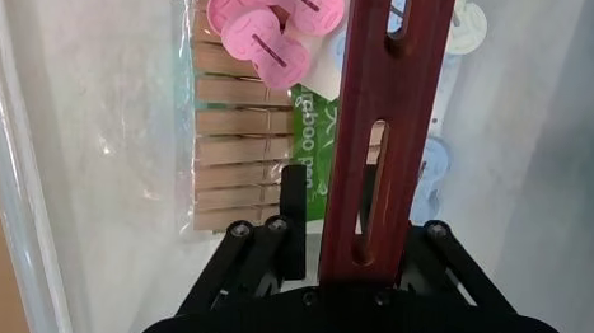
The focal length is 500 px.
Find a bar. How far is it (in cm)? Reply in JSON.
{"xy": [384, 78], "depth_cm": 10.9}
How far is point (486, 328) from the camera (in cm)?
11.4
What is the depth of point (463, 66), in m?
0.263
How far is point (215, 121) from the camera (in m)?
0.240
